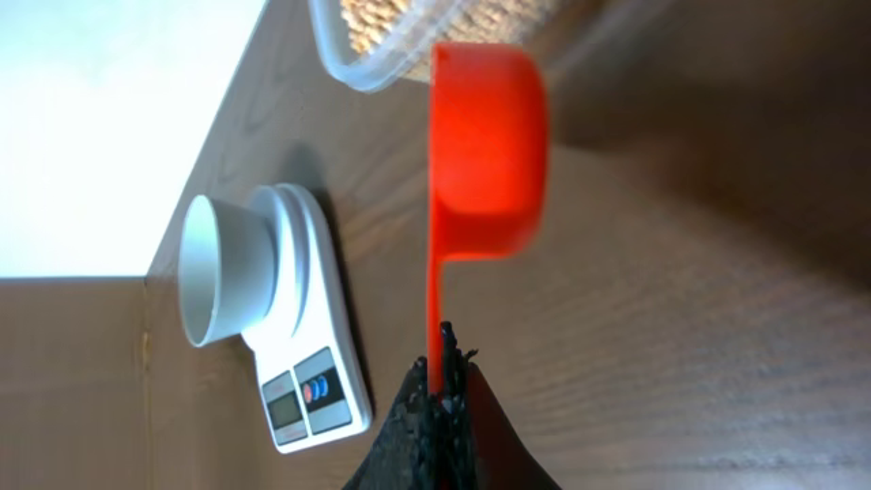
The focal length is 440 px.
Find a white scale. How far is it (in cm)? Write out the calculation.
Location: (301, 342)
Edges: (263, 187), (323, 442)
Apparent size = √((323 − 263)² + (442 − 187)²) = 262 px
True size ≈ 20.8 cm
Distance from the camera = focal length × true size / apparent size = 440 × 20.8 / 262 = 34.9 cm
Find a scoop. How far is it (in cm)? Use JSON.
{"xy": [487, 106], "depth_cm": 10.7}
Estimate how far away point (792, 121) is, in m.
0.140
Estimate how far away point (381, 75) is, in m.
0.197
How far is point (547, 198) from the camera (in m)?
0.208
